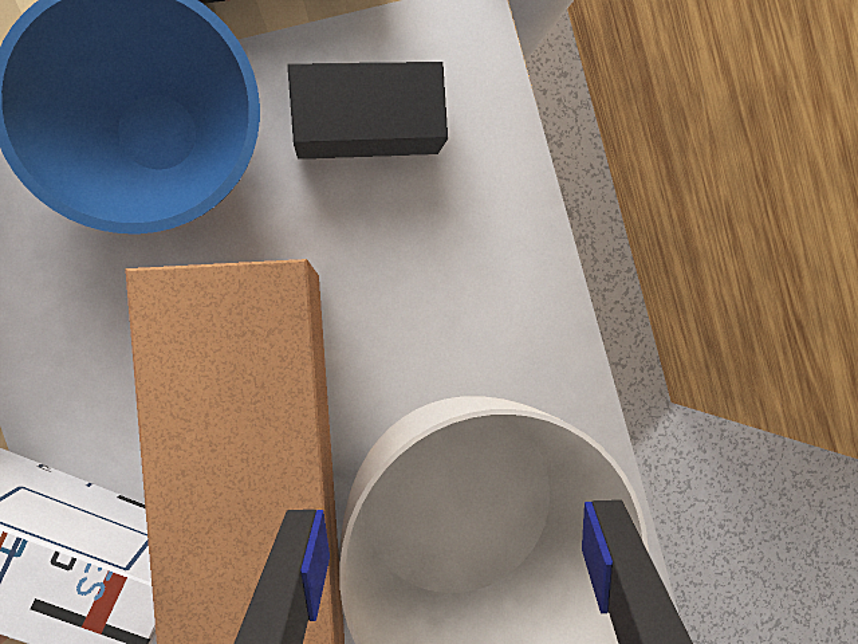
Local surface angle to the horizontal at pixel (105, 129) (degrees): 40 deg
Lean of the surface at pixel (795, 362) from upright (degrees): 0 deg
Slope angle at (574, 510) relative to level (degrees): 79 deg
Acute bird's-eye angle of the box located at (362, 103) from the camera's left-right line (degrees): 4 deg
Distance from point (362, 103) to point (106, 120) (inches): 5 inches
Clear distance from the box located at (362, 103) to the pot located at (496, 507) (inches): 5 inches
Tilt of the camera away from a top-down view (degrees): 9 deg
